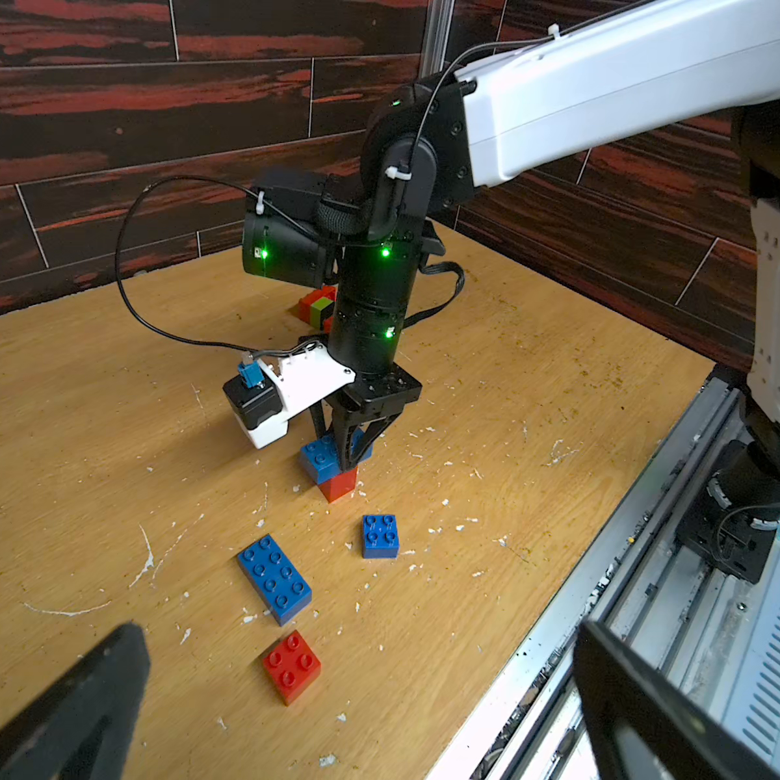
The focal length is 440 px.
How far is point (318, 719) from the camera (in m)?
0.31
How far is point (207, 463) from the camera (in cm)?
45.4
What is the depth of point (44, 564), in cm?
36.6
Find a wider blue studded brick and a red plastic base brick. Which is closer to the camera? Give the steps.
Wider blue studded brick: at (285, 591), depth: about 35.4 cm
Red plastic base brick: at (293, 667), depth: about 31.8 cm
Depths: 31.8 < 35.4
Closer: red plastic base brick
